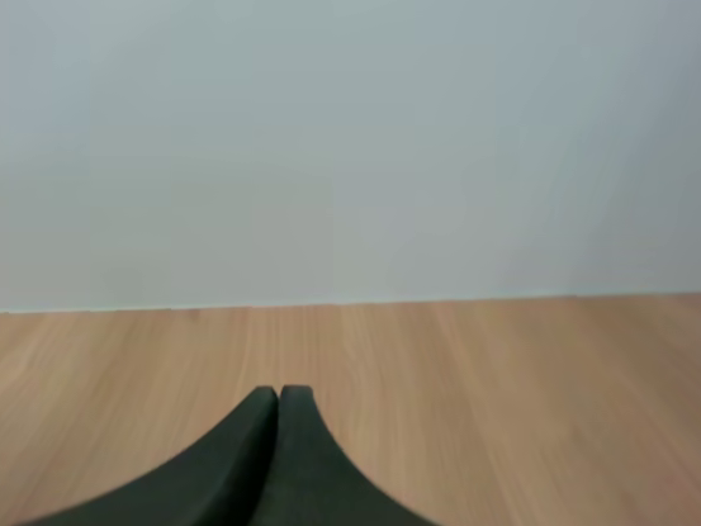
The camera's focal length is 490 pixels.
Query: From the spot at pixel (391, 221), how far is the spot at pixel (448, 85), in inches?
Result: 4.4 in
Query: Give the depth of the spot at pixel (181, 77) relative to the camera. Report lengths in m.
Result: 0.350 m
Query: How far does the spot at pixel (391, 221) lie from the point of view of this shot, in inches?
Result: 16.1 in
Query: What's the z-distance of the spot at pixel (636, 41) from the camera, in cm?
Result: 35.8 cm
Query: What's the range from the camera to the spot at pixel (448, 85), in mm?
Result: 363 mm
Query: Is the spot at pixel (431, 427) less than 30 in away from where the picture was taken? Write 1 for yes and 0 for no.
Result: 1
